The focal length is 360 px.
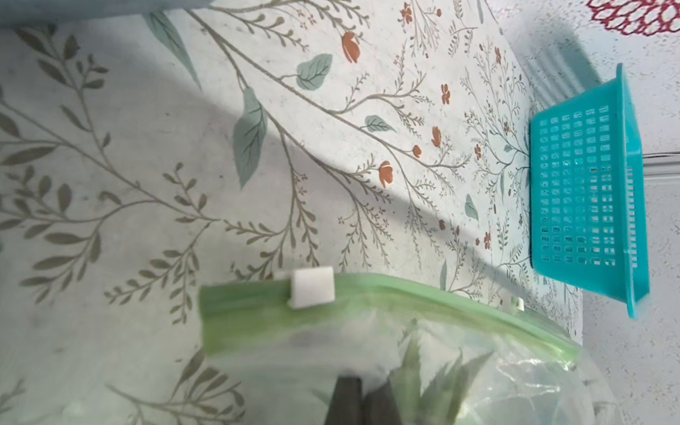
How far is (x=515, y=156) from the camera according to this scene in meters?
0.39

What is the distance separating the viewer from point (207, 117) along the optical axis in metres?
0.14

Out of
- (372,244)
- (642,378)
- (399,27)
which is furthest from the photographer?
(642,378)

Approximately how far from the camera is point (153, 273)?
0.433ft

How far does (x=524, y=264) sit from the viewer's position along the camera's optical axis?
0.39 m

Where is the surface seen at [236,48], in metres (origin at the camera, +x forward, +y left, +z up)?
(0.153, 0.043, 0.066)

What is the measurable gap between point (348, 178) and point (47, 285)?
0.13 meters

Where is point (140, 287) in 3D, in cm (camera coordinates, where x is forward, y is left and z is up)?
(13.0, 6.6, -2.3)

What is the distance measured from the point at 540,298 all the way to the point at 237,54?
43.7cm

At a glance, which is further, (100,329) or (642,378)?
(642,378)

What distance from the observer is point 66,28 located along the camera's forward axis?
114mm

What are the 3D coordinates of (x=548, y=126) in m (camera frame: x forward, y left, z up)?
(0.430, -0.265, 0.103)

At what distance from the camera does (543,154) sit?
43.0 cm

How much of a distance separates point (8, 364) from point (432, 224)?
0.22 m

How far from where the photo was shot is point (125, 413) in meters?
0.13

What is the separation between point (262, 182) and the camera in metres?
0.16

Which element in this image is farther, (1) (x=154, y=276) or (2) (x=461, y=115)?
(2) (x=461, y=115)

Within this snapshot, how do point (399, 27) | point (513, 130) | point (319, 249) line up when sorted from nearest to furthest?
1. point (319, 249)
2. point (399, 27)
3. point (513, 130)

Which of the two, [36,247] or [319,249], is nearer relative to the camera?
[36,247]

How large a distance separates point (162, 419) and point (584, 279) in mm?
415

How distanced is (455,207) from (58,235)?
0.791 ft

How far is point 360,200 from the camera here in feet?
0.67

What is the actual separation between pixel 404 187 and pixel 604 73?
45.0 cm
